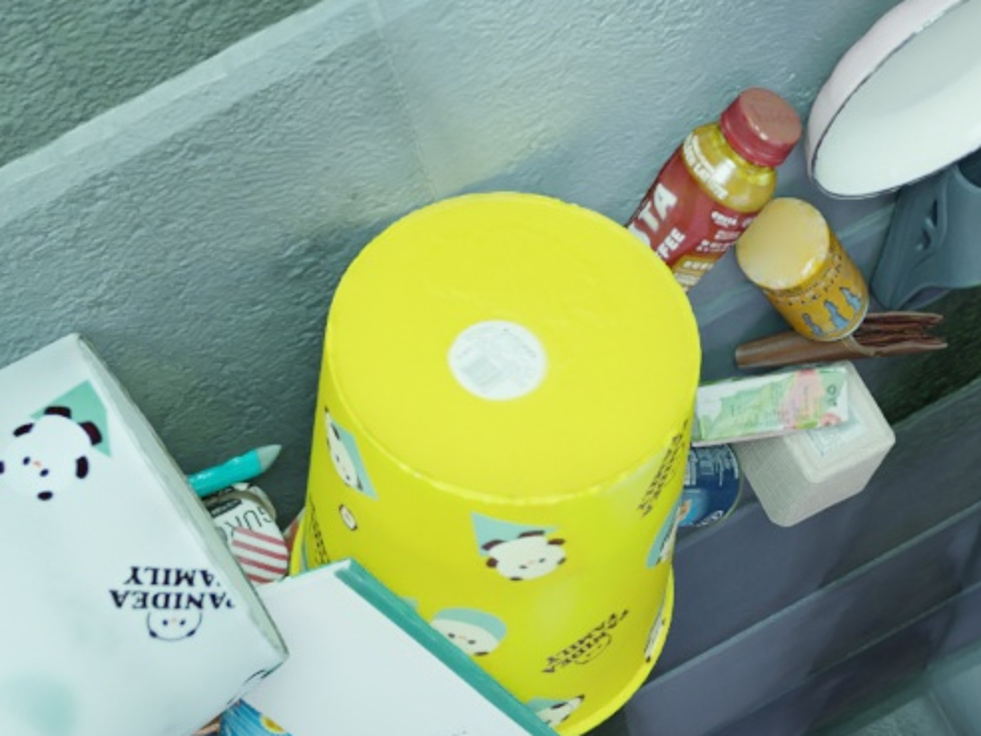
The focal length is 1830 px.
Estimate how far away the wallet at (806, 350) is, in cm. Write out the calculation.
Opposite edges: (734, 351), (937, 329)
Real size ~ 14.6 cm
Size in the image = sqrt((937 - 734)**2 + (351 - 329)**2) = 204 px
Depth = focal length * real size / size in the image = 1830 * 14.6 / 204 = 131.0 cm
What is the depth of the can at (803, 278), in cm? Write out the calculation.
Opposite edges: (757, 216), (857, 329)
Real size ~ 9.6 cm
Size in the image = sqrt((857 - 757)**2 + (329 - 216)**2) = 151 px
Depth = focal length * real size / size in the image = 1830 * 9.6 / 151 = 116.3 cm
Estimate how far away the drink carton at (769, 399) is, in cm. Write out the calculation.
Opposite edges: (693, 417), (846, 392)
Real size ~ 11.1 cm
Size in the image = sqrt((846 - 693)**2 + (417 - 392)**2) = 155 px
Depth = focal length * real size / size in the image = 1830 * 11.1 / 155 = 131.1 cm
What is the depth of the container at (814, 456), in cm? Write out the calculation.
Opposite edges: (756, 499), (880, 407)
Real size ~ 11.9 cm
Size in the image = sqrt((880 - 756)**2 + (499 - 407)**2) = 154 px
Depth = focal length * real size / size in the image = 1830 * 11.9 / 154 = 141.4 cm
